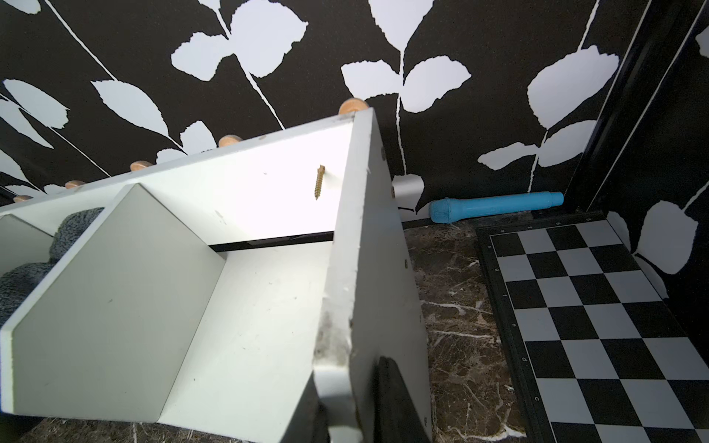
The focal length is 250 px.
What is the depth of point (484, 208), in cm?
47.7
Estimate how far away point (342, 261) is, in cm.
8.5
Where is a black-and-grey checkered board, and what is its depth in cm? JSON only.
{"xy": [595, 306], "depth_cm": 31.7}
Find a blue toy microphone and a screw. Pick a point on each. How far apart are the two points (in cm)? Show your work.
Blue toy microphone: at (495, 205), depth ≈ 47.4 cm
Screw: at (318, 182), depth ≈ 15.7 cm
Gap in the image plane ≈ 29.6 cm
Depth gap = 47.4 − 15.7 = 31.7 cm
Straight-line distance = √(gap in the image plane² + depth gap²) = √(29.6² + 31.7²) = 43.4 cm
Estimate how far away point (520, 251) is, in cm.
38.6
